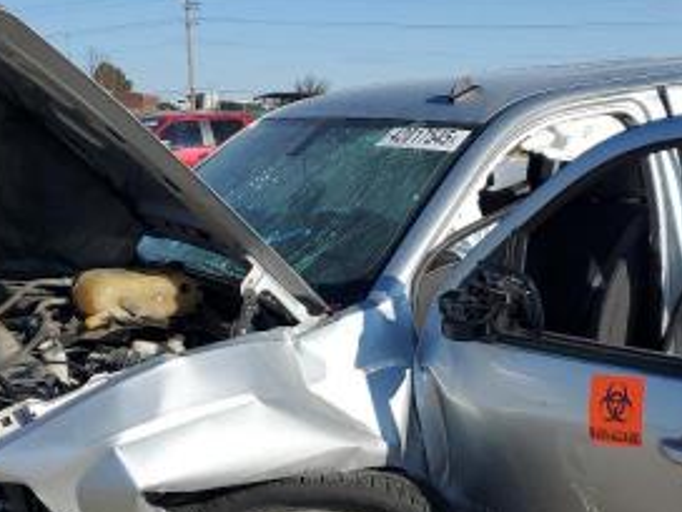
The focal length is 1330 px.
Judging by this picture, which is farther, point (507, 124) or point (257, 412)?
point (507, 124)

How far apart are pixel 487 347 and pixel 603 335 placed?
46 centimetres

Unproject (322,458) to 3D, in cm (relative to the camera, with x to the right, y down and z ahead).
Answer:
(-5, 52, 343)

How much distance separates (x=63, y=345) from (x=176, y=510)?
0.86 m

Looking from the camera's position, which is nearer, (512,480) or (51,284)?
(512,480)

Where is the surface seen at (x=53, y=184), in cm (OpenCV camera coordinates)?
(-93, -23, 453)

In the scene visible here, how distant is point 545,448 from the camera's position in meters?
3.29

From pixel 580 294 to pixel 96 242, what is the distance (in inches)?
67.3

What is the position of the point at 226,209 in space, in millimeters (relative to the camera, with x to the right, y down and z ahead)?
(-299, -120, 3615)

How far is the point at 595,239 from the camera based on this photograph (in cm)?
388

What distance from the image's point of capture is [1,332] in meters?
4.19

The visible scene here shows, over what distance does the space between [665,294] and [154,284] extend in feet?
5.07

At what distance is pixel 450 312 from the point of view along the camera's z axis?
3.55 meters

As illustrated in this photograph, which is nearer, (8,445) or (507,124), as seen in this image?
(8,445)

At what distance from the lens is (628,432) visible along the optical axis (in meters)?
3.06

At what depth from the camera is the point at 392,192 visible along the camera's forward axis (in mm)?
4297

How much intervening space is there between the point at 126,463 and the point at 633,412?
120 cm

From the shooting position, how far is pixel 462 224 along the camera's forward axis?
4.03 metres

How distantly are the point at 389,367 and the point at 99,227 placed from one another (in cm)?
140

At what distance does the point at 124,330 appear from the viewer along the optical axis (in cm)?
405

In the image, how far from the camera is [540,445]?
3304mm
